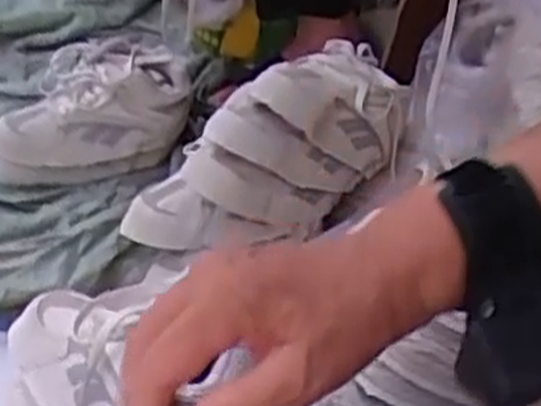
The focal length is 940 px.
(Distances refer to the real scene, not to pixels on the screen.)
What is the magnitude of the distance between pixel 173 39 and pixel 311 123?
22.43 inches

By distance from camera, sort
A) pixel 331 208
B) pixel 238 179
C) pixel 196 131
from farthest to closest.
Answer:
pixel 196 131 → pixel 331 208 → pixel 238 179

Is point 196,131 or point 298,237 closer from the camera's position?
point 298,237

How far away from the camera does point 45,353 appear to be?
0.656m

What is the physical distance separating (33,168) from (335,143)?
41.2 cm

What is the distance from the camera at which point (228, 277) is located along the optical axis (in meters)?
0.361

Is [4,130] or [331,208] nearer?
[331,208]

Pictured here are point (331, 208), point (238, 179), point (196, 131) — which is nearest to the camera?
point (238, 179)

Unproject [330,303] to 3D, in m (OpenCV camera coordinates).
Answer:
(0.022, 0.038, 0.356)

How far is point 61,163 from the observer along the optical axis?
1.160 meters

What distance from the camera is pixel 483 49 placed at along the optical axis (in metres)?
1.103

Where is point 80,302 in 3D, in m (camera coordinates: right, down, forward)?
(-0.133, 0.069, 0.663)

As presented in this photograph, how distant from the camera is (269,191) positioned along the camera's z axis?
913 mm

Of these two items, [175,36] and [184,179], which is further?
[175,36]

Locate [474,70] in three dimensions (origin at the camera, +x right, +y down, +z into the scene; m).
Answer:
(0.239, -0.155, 1.097)

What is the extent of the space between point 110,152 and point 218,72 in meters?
0.204

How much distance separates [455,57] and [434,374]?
59.3 cm

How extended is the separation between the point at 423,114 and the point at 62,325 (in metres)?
0.531

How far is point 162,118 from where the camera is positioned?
1155 mm

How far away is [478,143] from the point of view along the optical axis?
106.3cm

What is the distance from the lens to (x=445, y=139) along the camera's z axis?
105.7 centimetres

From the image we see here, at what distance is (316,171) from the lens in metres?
0.950

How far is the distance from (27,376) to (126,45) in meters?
0.670
